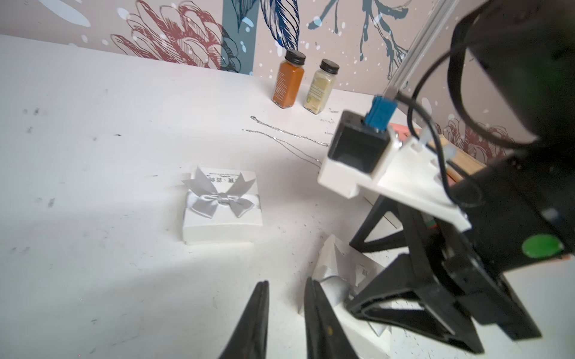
What is the depth gap between the gripper fingertips and the bow seen at column 222, row 197, along the approach direction only?
Answer: 11.2 centimeters
If you want to line up with the bow seen at column 222, row 197, is it a left or a right move?
Answer: left
